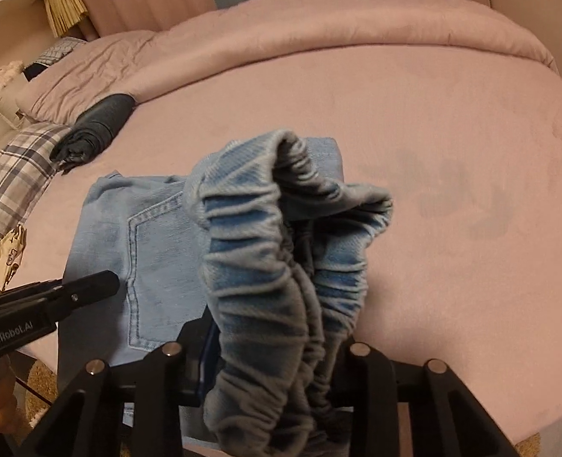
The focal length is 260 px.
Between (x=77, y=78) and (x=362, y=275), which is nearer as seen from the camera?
(x=362, y=275)

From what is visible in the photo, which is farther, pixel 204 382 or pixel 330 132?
pixel 330 132

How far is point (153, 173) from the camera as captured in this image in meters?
0.330

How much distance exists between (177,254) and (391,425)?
0.132 m

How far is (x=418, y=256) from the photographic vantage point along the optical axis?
0.169m

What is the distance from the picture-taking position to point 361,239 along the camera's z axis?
0.098 metres

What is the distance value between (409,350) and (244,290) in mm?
126

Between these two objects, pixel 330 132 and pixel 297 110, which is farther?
pixel 297 110

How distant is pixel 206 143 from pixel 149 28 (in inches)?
50.26

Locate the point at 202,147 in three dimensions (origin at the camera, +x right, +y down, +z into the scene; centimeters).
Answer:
(-10.4, -10.9, 32.9)

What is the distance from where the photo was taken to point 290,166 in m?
0.079

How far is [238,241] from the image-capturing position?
73 millimetres

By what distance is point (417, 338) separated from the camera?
139mm

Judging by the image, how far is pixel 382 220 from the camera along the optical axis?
0.098m

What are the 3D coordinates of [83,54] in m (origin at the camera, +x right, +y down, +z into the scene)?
(-0.813, -0.742, 0.674)

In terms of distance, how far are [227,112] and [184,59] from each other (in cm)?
29.2

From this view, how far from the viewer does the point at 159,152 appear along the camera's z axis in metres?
0.364
